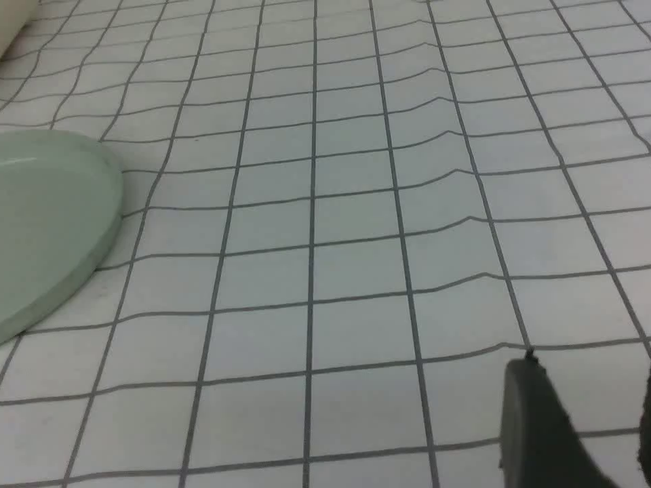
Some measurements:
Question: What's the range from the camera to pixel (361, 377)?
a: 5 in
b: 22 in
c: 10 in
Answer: c

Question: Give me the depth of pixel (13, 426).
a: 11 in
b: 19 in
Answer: a

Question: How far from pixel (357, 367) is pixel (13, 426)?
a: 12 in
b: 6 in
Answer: b

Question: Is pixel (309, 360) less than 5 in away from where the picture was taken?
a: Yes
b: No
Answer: b

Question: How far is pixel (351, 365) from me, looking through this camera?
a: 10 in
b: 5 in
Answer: a

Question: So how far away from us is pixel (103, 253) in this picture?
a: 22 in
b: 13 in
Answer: b

